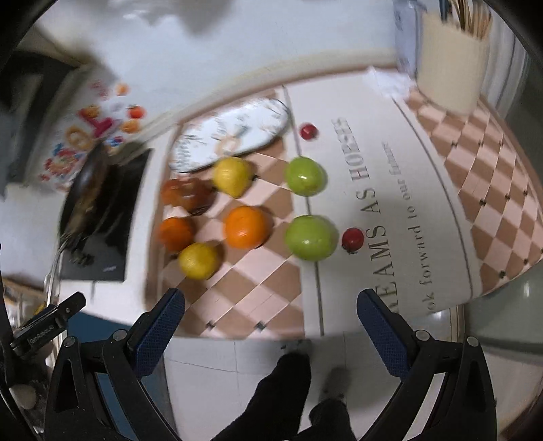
[request] how far away is the dark mottled apple from the camera in this shot
A) 51.2 centimetres B) 30.7 centimetres
[reply] B
[request] how far away is the empty patterned oval plate from the camera in this shot
A) 39.1 centimetres B) 69.1 centimetres
[reply] A
[request] how far away is the checkered mat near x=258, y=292 from the camera in this shot
A) 76.2 centimetres B) 45.6 centimetres C) 27.3 centimetres D) 16.3 centimetres
[reply] C
[request] The empty patterned oval plate near x=234, y=136 from the dark mottled apple near x=190, y=195, distance?
A) 10.4 centimetres B) 27.3 centimetres C) 44.2 centimetres D) 16.8 centimetres
[reply] D
[request] Is the breadth of the dark mottled apple smaller than 10 centimetres?
A) Yes B) No
[reply] A
